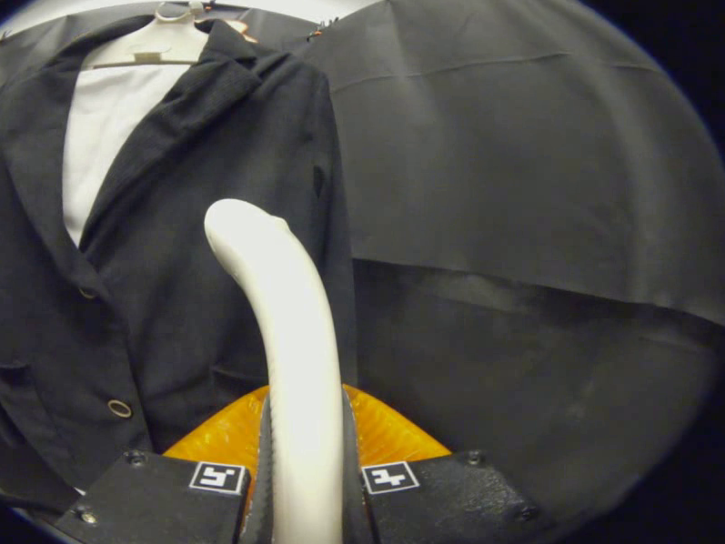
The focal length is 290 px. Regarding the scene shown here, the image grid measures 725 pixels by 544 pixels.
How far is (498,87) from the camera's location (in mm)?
291

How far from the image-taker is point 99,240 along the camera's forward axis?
145 millimetres

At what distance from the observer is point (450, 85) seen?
1.110 ft

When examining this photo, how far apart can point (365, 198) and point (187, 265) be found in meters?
0.338

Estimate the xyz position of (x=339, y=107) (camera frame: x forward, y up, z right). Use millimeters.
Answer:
(487, 367, -29)

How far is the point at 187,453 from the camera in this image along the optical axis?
66 mm

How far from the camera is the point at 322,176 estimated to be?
9.90 inches

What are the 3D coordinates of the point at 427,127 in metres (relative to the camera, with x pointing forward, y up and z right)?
(0.381, 0.243, 0.106)

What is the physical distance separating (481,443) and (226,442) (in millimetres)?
453

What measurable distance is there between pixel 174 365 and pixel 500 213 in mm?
390

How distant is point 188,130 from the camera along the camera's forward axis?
162mm

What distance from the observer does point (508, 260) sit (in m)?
0.337

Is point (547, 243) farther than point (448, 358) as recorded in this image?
No

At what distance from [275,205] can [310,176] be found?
0.048 metres

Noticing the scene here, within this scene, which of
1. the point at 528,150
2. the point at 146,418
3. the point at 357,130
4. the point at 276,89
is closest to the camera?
the point at 146,418

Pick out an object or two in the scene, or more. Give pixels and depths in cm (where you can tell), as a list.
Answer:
- hanger (154, 45)
- garment steamer (290, 349)
- white shirt (108, 131): 13.3 cm
- dark blazer (158, 286): 17.2 cm

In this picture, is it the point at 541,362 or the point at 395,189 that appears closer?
the point at 541,362

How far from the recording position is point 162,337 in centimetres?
17.3
